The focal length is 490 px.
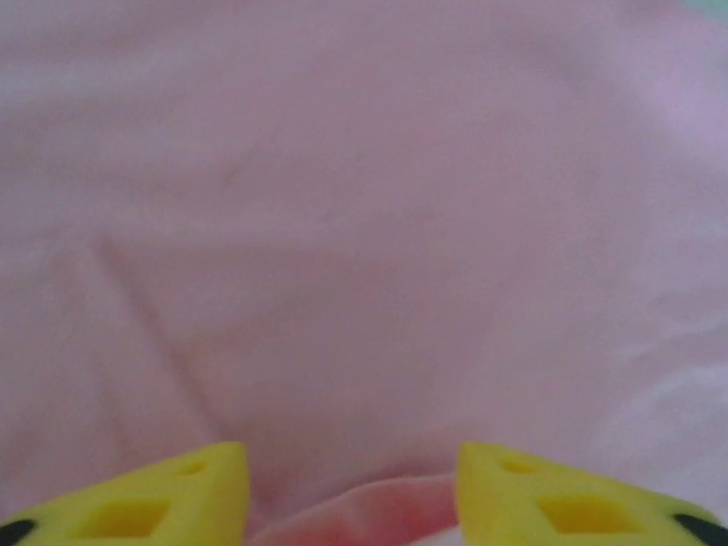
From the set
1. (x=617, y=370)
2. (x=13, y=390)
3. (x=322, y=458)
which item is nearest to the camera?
(x=13, y=390)

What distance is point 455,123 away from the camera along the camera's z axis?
0.131 metres

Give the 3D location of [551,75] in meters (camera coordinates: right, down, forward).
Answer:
(0.053, -0.056, 0.141)

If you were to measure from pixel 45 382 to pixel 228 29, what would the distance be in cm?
8.9

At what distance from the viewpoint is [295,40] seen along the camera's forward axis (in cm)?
11.8

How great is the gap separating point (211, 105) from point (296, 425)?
7.8 cm

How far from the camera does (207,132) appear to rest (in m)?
0.112

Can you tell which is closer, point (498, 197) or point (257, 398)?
point (257, 398)

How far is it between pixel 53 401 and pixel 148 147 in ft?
0.193

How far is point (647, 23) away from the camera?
0.497ft

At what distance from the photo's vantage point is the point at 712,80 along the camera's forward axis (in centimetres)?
16.0

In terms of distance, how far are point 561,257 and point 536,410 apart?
0.144 ft

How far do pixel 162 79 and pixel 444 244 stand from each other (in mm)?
78

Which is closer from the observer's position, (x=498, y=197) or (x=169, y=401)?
(x=169, y=401)

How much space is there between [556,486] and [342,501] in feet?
0.211

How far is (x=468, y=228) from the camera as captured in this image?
132 mm

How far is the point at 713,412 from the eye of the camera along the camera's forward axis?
15.9cm

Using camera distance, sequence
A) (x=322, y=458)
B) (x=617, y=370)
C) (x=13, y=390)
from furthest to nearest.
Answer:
1. (x=617, y=370)
2. (x=322, y=458)
3. (x=13, y=390)

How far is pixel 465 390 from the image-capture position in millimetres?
132

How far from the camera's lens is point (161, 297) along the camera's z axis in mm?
108

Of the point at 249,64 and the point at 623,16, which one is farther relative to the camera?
the point at 623,16

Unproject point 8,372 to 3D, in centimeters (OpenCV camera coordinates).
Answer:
(-7.4, 2.1, 9.9)

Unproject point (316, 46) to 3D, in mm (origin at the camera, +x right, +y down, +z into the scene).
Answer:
(-12, -55, 120)
